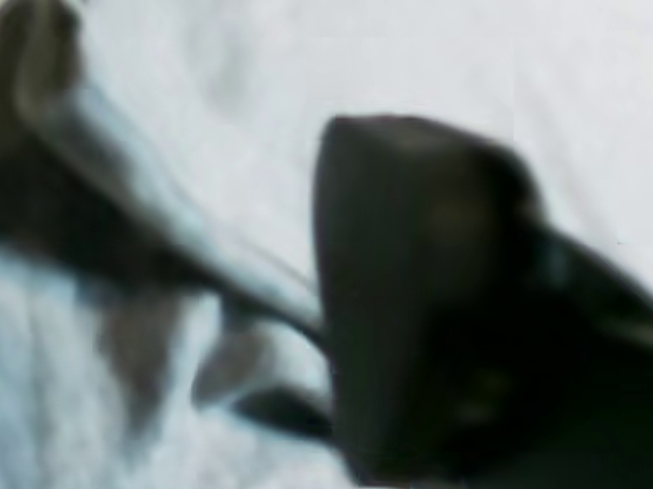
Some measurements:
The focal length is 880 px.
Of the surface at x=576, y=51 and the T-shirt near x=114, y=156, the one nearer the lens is the T-shirt near x=114, y=156.
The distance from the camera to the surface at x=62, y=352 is 0.16 meters.
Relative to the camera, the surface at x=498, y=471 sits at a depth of 0.09 meters.
